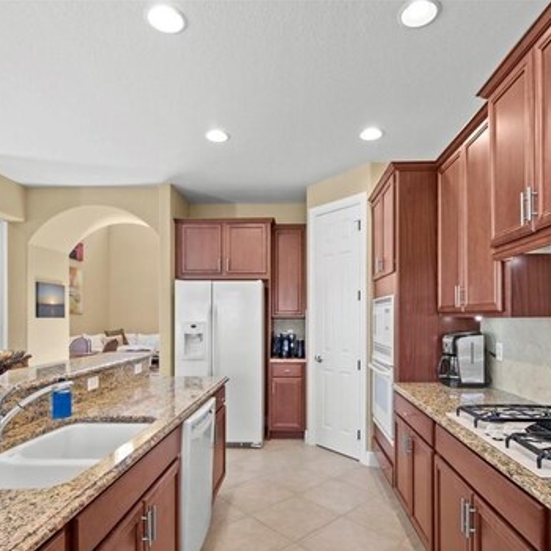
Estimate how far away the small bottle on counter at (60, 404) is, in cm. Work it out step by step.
Edge pixels: (61, 389), (61, 419)
Real span: about 14.0 cm
Apparent span = 419 - 389 = 30 px
Focal length: about 410 px
Distance = focal length * real span / apparent span = 410 * 14.0 / 30 = 191.3 cm
